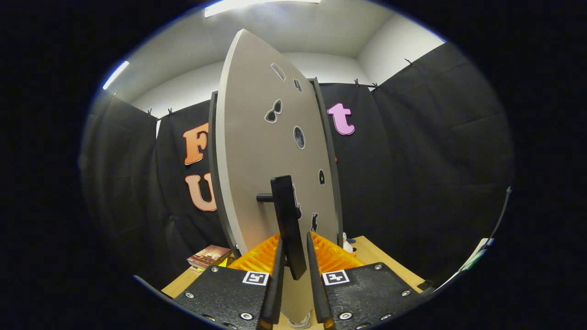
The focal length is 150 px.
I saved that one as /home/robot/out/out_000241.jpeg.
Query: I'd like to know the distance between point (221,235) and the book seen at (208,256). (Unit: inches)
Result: I get 9.5 in.
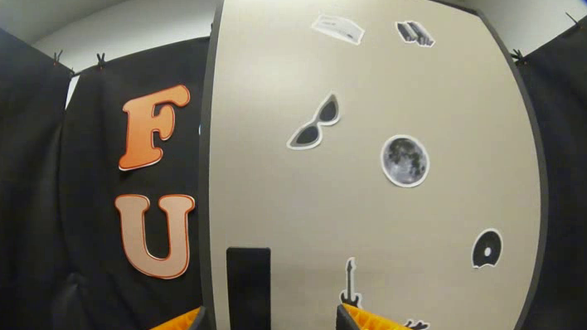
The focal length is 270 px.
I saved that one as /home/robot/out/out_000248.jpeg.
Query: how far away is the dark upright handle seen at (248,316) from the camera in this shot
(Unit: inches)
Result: Somewhere near 6.8 in.
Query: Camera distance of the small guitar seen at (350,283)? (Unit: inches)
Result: The depth is 7.3 in.
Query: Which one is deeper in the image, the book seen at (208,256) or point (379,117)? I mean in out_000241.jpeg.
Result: Point (379,117), it's more distant.
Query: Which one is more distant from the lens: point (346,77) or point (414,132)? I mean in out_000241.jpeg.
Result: That would be point (346,77).
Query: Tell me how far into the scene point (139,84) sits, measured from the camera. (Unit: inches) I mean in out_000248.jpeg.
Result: I'd say 31.2 in.
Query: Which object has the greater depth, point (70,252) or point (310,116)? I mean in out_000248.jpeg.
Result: That would be point (70,252).
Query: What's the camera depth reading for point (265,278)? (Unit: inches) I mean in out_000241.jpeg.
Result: 2.4 in from the camera.
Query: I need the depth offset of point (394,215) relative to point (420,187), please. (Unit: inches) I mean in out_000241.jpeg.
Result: Just about 8.7 in.
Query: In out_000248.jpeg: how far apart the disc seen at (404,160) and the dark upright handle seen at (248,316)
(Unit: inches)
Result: Around 7.3 in, point to point.
